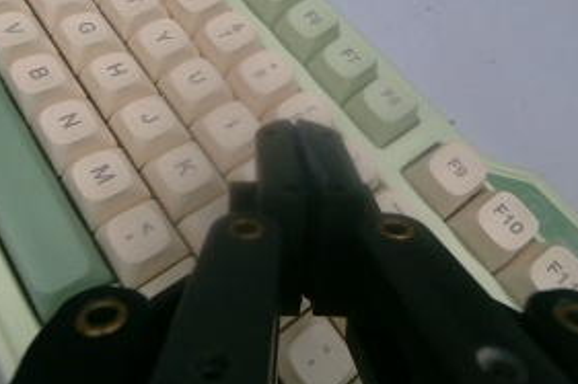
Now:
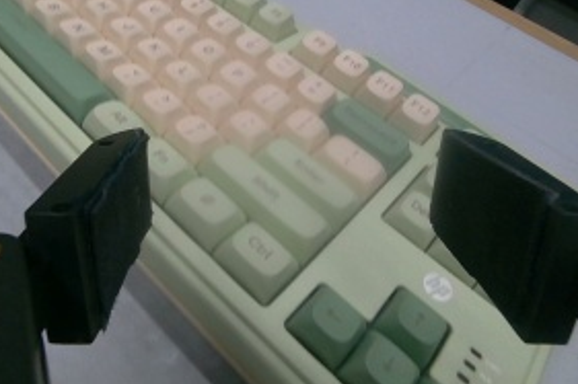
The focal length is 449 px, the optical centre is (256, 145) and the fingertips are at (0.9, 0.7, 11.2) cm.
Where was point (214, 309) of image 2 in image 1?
out of view
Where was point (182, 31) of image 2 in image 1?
[233, 127]
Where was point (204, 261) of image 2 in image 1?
out of view
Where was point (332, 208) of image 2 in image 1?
out of view
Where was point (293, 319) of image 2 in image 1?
out of view
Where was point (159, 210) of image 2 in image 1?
out of view
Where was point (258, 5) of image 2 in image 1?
[363, 78]
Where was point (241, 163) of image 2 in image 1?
out of view
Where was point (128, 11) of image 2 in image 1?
[156, 82]
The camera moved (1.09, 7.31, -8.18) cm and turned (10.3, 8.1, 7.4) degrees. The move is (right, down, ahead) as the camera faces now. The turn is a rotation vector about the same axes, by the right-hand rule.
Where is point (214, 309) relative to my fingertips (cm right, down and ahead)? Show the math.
In image 1: out of view, so can't triangulate
Estimated depth ≈ 13.2 cm
Right of the camera = (x - centre x) · depth / focal length = (214 - 256) · 13.2 / 449 = -1.2 cm
Down from the camera = (y - centre y) · depth / focal length = (309 - 145) · 13.2 / 449 = 4.8 cm
Offset = (right, down, depth) - fingertips = (-1.2, 4.8, 13.2) - (0.9, 0.7, 11.2) = (-2.1, 4.1, 2.0) cm
Is that point where the fingertips would close? no
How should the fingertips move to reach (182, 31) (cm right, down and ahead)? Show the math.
In image 1: (233, 127)
Lens distortion: small
Without the rotation = (233, 127) rotated by (-10.3, -8.1, -7.4) degrees = (171, 216)
Disparity in y = 216 - 31 = 185 px
Pixels from centre = 216 - 145 = 71 px
Depth = (focal length · move down - pixels from centre · move ahead) / disparity = (449 · 7.31 - 71 · (-8.18)) / 185 = (3282.19 - (-580.78)) / 185 = 3862.97 / 185 = 20.9 cm
Right of the camera = (x - centre x) · depth / focal length = (182 - 256) · 20.9 / 449 = -3.4 cm
Down from the camera = (y - centre y) · depth / focal length = (31 - 145) · 20.9 / 449 = -5.3 cm
Offset = (right, down, depth) - fingertips = (-3.4, -5.3, 20.9) - (0.9, 0.7, 11.2) = (-4.3, -6.0, 9.7) cm
Is that point where the fingertips would close? no
